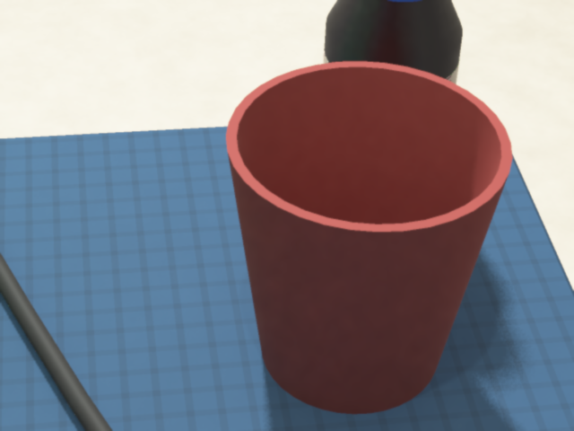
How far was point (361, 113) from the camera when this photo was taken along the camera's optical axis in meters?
0.43

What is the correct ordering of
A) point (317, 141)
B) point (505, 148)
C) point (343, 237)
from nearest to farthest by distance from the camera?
point (343, 237)
point (505, 148)
point (317, 141)

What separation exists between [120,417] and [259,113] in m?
0.10

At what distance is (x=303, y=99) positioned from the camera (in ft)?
1.37

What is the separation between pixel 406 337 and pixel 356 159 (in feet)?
0.21

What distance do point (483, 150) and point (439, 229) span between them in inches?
1.90

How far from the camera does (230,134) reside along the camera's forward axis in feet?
1.28

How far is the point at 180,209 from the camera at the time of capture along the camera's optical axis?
492mm

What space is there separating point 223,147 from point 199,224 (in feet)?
0.15

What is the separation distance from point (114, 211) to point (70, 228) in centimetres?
1.7

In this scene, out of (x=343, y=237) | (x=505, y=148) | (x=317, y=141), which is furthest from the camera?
(x=317, y=141)

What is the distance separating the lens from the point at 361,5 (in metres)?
0.44

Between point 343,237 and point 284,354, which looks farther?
point 284,354

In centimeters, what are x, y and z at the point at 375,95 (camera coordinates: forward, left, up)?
(42.3, -2.7, 3.6)

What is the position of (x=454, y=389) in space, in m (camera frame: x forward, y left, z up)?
(0.429, -0.051, -0.053)

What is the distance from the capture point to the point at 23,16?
2.17 m

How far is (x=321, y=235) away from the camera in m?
0.36

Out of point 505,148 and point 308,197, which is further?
point 308,197

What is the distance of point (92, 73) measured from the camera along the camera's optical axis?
6.738 ft

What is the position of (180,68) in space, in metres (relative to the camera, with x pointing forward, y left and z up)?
(2.072, 0.157, 0.217)

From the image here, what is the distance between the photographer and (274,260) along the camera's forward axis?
1.258 ft

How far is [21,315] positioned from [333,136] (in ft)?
0.37
